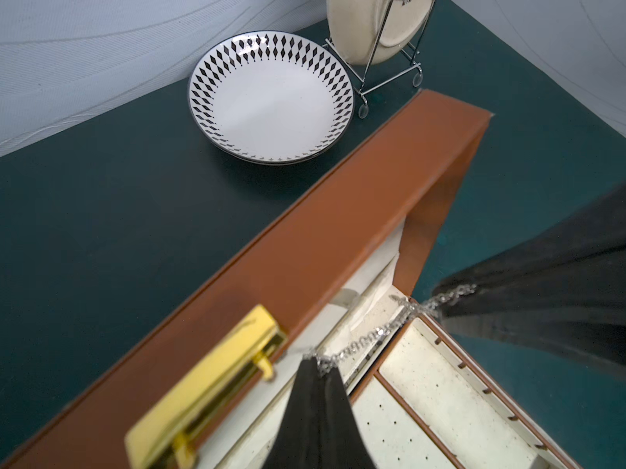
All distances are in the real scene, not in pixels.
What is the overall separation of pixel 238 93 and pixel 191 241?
0.662 ft

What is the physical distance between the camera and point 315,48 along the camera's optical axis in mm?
363

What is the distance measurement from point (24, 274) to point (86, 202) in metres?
0.084

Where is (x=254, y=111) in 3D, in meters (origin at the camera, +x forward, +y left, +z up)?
(0.353, 0.078, 0.157)

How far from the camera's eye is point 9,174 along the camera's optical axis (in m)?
0.303

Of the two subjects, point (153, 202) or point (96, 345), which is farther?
point (153, 202)

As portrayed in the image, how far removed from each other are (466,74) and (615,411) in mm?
451

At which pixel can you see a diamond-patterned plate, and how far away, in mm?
(273, 101), 363 mm

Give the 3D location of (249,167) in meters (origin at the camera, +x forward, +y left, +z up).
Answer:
(0.329, 0.080, 0.080)

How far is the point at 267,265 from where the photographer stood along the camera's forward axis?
76 mm

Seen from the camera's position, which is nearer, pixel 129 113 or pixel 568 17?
pixel 129 113

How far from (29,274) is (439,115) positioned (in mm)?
381

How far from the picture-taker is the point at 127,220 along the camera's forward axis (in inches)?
11.63

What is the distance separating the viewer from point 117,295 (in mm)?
269

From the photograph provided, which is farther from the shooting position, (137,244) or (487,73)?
(487,73)

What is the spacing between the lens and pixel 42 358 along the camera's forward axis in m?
0.247

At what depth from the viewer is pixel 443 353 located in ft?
0.735

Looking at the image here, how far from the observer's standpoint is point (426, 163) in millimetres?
85

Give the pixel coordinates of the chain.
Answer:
[370, 337]
